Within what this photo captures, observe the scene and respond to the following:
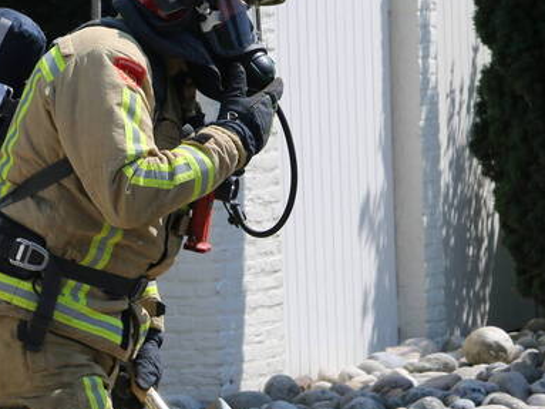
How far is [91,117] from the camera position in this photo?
841cm

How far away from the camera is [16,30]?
931 centimetres

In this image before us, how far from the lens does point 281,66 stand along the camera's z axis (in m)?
19.6

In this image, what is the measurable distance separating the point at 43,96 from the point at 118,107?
0.34 m

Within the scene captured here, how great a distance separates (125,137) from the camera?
8363 millimetres

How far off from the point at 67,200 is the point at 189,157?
34 cm

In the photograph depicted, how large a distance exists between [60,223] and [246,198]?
32.3ft

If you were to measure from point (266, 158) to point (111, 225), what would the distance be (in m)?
10.2

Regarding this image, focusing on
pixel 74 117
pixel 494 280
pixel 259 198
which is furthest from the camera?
pixel 494 280

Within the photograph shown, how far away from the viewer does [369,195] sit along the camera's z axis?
2105cm

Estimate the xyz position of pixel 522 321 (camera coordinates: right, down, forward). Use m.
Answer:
(1.57, 0.73, 24.00)

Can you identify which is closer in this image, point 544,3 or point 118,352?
point 118,352

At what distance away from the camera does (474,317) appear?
22.9 meters

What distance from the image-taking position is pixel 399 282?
71.1 feet

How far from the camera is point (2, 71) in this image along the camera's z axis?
365 inches

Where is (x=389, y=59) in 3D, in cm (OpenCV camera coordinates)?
(66, -81, 2150)

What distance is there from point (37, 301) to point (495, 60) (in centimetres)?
1092

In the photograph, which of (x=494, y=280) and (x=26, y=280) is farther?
(x=494, y=280)

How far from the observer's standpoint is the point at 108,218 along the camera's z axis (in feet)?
27.6

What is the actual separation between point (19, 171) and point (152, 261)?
38 cm

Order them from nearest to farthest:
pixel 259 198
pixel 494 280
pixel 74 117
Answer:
pixel 74 117 < pixel 259 198 < pixel 494 280

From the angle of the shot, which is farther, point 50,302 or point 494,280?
point 494,280

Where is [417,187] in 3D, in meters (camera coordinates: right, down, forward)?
(0.82, -0.10, 21.51)
